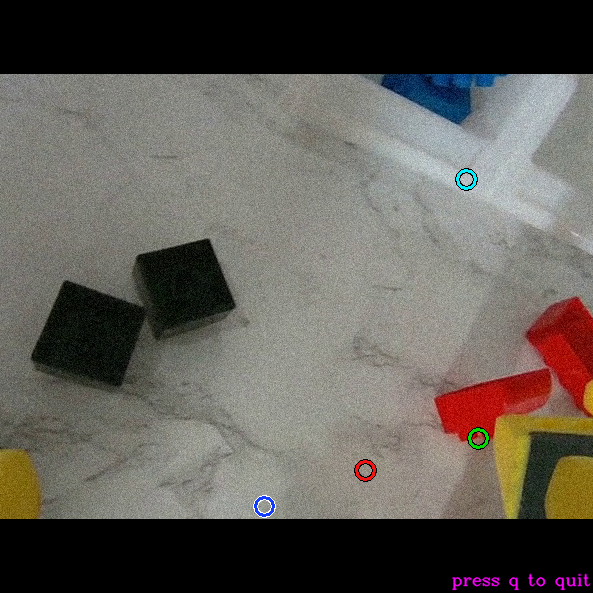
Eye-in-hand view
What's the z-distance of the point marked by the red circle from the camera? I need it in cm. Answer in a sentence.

The point marked by the red circle has a depth from the camera of 23.2 cm.

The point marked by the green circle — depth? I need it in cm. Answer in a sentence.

The distance from the camera to the point marked by the green circle is 26.3 cm.

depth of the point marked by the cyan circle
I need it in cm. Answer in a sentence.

The point marked by the cyan circle has a depth from the camera of 27.2 cm.

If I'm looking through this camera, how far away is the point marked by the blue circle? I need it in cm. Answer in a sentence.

Measured from the camera, the point marked by the blue circle is 20.8 cm away.

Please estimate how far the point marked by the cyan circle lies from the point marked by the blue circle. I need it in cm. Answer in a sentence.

distance from the point marked by the cyan circle to the point marked by the blue circle is roughly 19.3 cm

